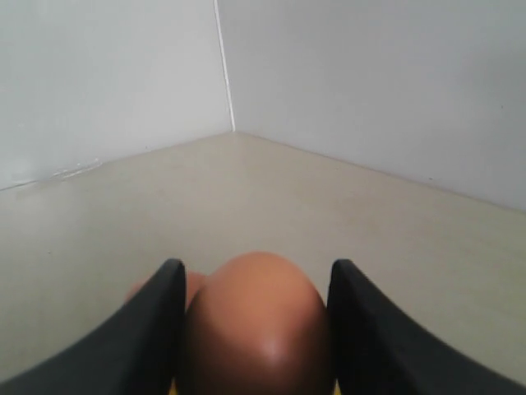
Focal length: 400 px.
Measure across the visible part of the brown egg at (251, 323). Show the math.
Actual size: about 3.7 cm
Edge pixels: (185, 323), (328, 323)
Size in the image = 328 - 185 = 143 px
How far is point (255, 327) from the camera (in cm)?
9.3
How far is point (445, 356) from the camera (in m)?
0.073
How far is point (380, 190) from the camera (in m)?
0.383
